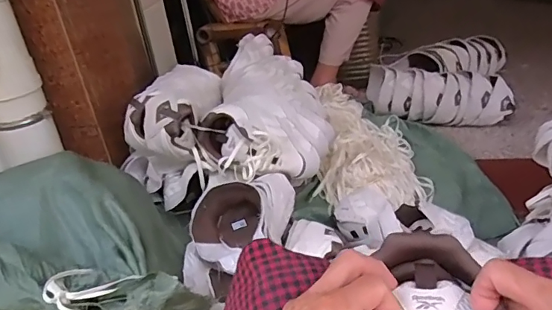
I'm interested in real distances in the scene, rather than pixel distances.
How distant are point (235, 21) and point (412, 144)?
25.42 inches

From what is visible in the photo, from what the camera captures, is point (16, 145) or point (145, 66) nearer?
point (16, 145)

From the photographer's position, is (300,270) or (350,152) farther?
(350,152)

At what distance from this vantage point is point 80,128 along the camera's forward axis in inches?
39.28

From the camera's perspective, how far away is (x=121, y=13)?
1.047 m

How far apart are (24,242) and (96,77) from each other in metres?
0.383

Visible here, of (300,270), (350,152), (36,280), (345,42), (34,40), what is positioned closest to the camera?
(300,270)

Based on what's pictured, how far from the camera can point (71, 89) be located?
955 millimetres

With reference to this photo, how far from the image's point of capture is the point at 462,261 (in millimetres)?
356

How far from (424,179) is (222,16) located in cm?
78.4

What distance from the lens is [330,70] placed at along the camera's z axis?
4.724 ft

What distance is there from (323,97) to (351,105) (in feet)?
0.286

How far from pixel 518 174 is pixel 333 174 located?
0.464 meters

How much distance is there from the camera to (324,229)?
0.822 metres

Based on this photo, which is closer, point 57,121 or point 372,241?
point 372,241

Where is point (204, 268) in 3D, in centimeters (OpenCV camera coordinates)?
(-12.0, 19.2, 76.5)

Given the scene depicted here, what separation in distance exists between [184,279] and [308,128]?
0.396 meters

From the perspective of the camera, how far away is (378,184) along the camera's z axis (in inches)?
40.05

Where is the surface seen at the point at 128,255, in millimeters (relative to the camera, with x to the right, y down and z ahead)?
(-216, 148, 666)

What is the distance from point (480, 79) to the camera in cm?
123.1

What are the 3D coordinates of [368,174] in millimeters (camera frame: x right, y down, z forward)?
(207, 44, 1019)

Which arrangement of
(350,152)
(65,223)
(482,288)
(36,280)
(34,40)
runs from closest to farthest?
(482,288) < (36,280) < (65,223) < (34,40) < (350,152)

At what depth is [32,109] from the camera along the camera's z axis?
0.871m
